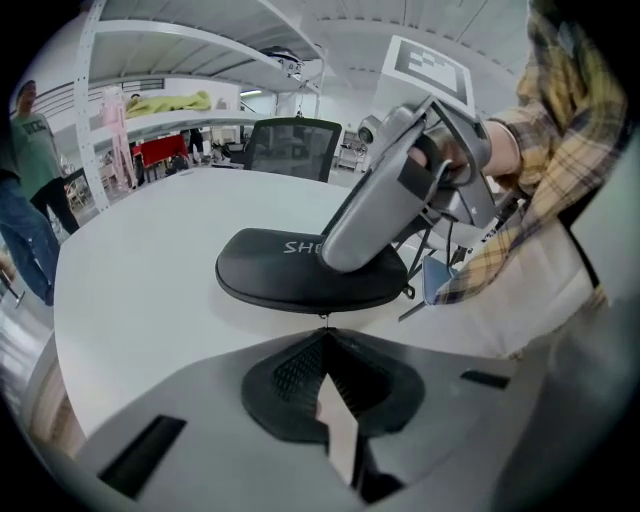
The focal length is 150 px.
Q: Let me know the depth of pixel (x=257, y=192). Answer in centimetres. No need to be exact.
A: 32 cm
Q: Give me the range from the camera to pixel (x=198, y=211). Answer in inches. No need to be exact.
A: 9 in
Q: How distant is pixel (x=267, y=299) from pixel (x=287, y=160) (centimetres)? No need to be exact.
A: 80 cm
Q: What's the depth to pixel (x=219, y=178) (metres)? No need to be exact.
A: 0.39 m
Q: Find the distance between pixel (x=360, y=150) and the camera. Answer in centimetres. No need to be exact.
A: 389 cm
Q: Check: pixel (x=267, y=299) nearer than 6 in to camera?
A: yes
